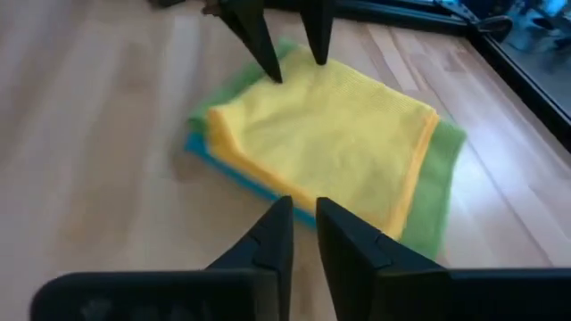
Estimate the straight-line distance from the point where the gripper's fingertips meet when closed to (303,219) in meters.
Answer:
0.10

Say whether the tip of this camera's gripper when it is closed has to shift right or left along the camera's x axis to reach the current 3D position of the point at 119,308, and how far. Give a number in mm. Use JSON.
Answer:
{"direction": "left", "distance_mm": 31}

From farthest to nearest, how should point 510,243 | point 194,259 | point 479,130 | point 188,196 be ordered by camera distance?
1. point 479,130
2. point 510,243
3. point 188,196
4. point 194,259

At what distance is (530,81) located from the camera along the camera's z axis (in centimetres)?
38.8

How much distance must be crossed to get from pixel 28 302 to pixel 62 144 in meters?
0.11

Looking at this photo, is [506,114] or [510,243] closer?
[510,243]

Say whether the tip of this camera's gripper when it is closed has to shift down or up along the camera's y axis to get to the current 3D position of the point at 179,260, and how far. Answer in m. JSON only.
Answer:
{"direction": "down", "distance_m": 0.042}

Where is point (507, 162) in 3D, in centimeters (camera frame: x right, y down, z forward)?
(23.1, 0.3, 29.7)

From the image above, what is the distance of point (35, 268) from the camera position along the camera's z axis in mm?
157

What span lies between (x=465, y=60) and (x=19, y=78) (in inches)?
20.71

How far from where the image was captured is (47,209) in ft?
0.58

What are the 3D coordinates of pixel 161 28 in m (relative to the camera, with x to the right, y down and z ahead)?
(-0.137, -0.146, 0.320)

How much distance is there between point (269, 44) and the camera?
0.21 m

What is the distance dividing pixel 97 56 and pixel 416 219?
313 mm

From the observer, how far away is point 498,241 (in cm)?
23.4

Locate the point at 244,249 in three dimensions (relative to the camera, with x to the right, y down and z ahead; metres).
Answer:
(-0.009, 0.020, 0.067)

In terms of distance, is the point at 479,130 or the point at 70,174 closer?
the point at 70,174

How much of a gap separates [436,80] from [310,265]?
0.999 ft

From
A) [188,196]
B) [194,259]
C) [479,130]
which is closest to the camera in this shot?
[194,259]

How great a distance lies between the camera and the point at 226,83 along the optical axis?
0.934ft

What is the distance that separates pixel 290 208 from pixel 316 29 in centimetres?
18.8

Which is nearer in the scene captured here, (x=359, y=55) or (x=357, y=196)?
(x=357, y=196)

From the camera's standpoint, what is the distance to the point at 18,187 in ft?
0.60

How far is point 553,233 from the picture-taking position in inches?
9.90

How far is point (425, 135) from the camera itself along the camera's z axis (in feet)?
0.74

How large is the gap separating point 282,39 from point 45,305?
1.180ft

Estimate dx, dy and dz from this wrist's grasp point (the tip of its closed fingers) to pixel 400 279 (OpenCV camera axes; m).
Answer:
(0.009, 0.002, -0.061)
